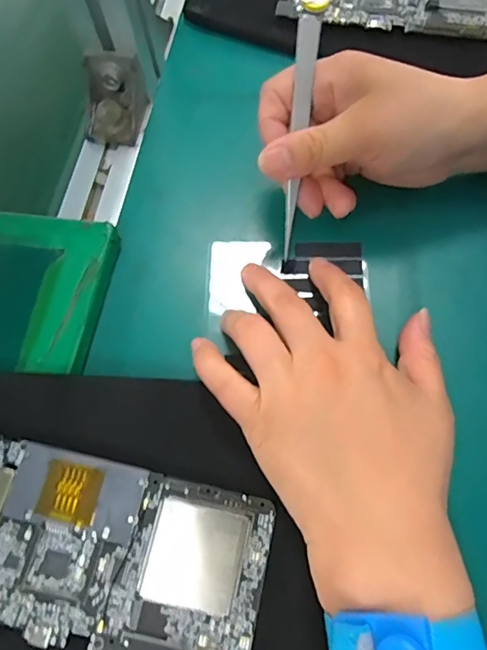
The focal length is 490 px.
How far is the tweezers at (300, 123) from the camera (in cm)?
26.6
